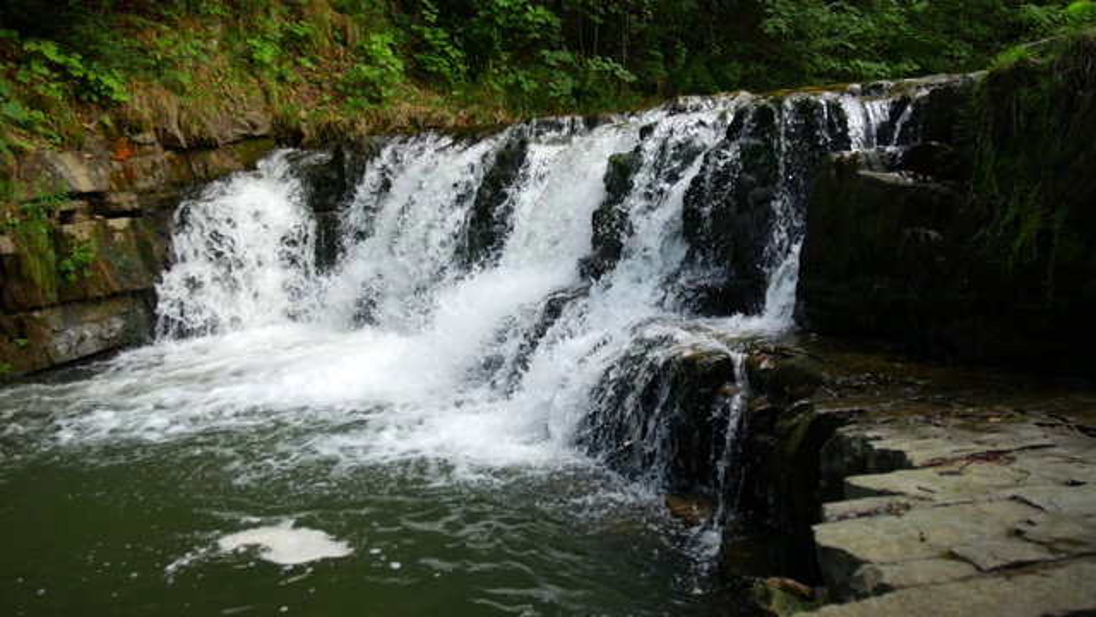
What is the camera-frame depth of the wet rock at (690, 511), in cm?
498.8
